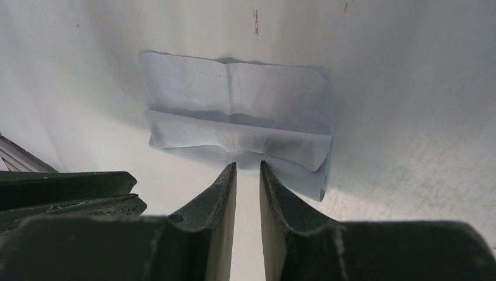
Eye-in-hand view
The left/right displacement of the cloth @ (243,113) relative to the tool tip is 0.2 cm left.
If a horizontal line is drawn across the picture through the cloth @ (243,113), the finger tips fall below it.
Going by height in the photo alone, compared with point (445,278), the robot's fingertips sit higher.
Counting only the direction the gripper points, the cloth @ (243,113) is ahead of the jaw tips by 2.3 cm.
